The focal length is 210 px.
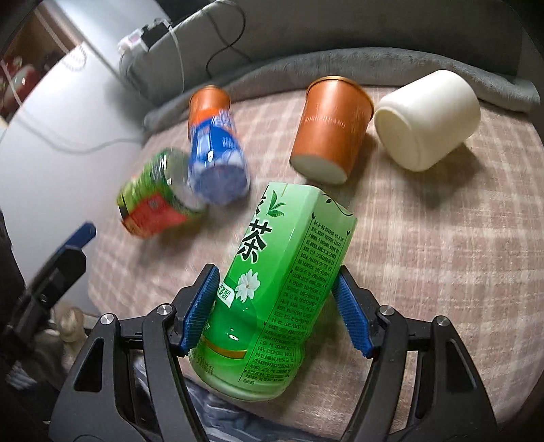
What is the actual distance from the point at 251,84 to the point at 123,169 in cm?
41.8

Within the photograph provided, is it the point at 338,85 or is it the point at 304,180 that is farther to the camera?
the point at 304,180

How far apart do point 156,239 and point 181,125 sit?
27.4 centimetres

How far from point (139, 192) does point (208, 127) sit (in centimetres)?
10.4

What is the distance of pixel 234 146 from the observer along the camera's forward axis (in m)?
0.197

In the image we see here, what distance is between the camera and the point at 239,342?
8.3cm

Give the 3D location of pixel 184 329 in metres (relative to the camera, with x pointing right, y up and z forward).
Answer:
(-0.033, -0.043, 0.064)

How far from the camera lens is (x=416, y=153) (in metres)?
0.125

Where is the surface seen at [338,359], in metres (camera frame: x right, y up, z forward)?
(0.046, -0.101, 0.116)

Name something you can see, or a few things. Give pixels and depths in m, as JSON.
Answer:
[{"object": "green tea bottle", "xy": [286, 269], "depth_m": 0.088}, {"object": "white cup", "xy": [428, 118], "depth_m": 0.106}]

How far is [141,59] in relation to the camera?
30.6cm

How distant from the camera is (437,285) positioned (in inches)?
4.30

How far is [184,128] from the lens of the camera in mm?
381

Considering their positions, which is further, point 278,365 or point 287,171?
point 287,171

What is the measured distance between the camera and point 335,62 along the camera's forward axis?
22.6 cm

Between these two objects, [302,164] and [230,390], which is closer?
[230,390]

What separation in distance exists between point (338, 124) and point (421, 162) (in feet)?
0.239

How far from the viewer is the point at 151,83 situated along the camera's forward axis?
0.377 metres
